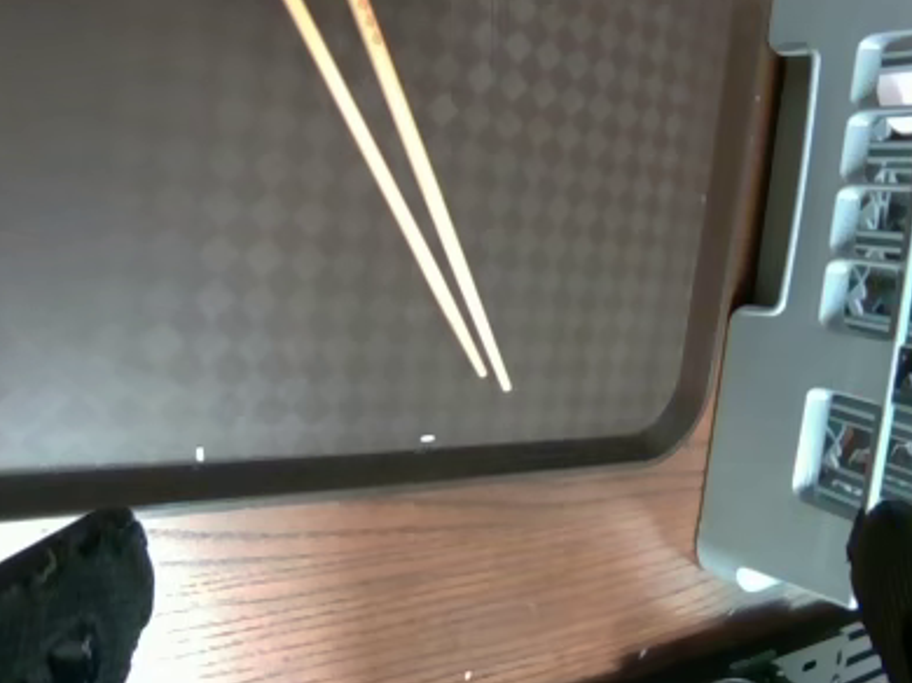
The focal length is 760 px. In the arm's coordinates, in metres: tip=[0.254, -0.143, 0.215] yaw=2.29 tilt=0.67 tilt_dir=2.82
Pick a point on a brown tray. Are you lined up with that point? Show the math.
Brown tray: at (80, 279)
Where the gripper would land if lowered straight down: (149, 298)
Gap right in the image ≈ -0.022 m
Gap up in the image ≈ 0.008 m
Image right, in the arm's axes = (cos(yaw), sin(yaw)) = (cos(2.29), sin(2.29)) = (-0.659, 0.752)
Image up, in the arm's axes = (-sin(yaw), cos(yaw)) = (-0.752, -0.659)
Move = gap right × image right + gap up × image up = -0.022 × (-0.659, 0.752) + 0.008 × (-0.752, -0.659) = (0.008, -0.022) m
Goal = tip + move = (0.254, -0.143) + (0.008, -0.022) = (0.262, -0.165) m
Distance to move = √(0.008² + (-0.022)²) = 0.023 m
Lined up (within 0.02 m)? 0.023 ≥ 0.02, so no
